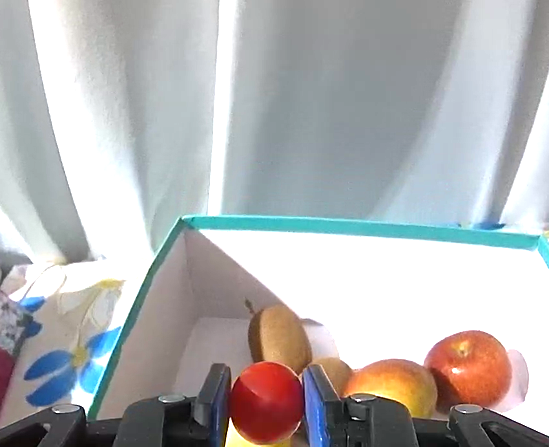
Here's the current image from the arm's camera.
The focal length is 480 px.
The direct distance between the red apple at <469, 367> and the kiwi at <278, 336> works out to 5.6 inches.
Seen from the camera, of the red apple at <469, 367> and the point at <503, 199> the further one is the point at <503, 199>.
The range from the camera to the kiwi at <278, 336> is 14.1 inches.
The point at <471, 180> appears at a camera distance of 20.0 inches.
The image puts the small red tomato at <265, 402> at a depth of 4.9 inches.
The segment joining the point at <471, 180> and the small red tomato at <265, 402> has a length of 17.9 inches.
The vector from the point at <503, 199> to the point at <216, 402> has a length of 20.2 inches.
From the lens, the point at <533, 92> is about 17.6 inches away.
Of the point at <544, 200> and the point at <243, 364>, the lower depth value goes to the point at <243, 364>.
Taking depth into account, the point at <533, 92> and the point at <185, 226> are 14.9 inches apart.
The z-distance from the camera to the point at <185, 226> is 14.6 inches.
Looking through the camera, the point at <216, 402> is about 4.2 inches away.
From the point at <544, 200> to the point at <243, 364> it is 15.9 inches.
